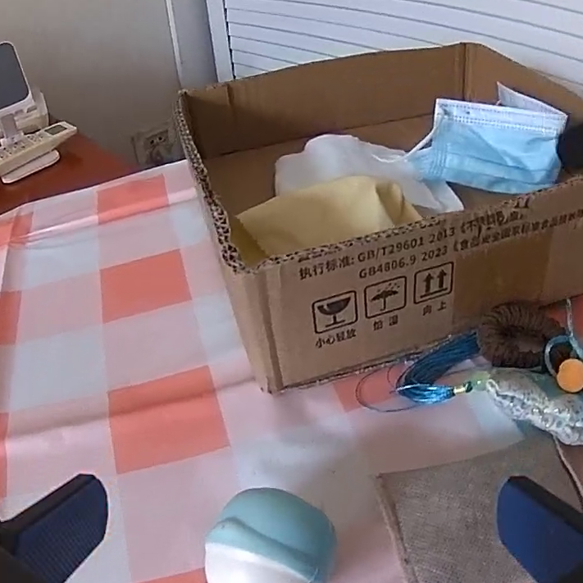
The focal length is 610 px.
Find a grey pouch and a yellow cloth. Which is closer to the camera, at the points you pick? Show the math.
Grey pouch: at (439, 512), depth ~ 22.7 cm
Yellow cloth: at (339, 209), depth ~ 33.2 cm
Depths: 22.7 < 33.2
Closer to the camera: grey pouch
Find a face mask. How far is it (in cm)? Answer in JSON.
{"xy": [484, 147], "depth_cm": 36.8}
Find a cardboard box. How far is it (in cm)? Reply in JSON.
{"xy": [320, 313], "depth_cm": 26.6}
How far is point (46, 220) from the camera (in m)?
0.44
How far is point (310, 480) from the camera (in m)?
0.26
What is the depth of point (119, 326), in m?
0.34
